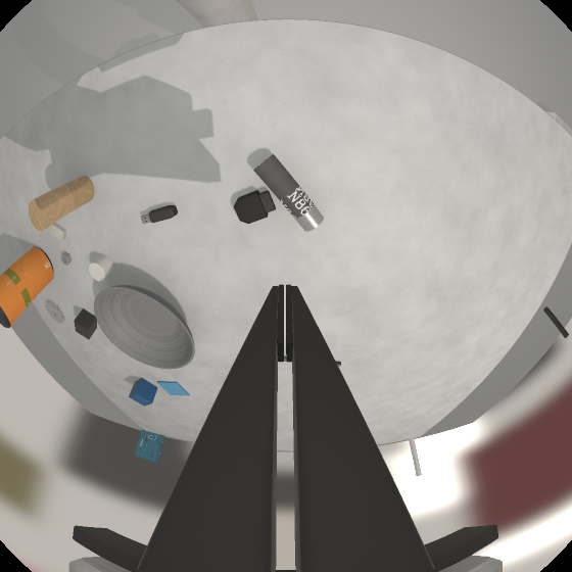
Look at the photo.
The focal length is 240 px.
Lateral shift needed to align the end effector with the cylinder at (60, 202)? Round it.
Left 8 inches

Is the arm lined up on the plug at (253, 206), give or take 0.5 inches?
Nope

How far forward of the tool tip is the plug at (253, 206), along the tool axis? Round it.
4 inches

Sideways distance, fingertips to the spot at pixel (250, 49)? Round it.
Left 1 inch

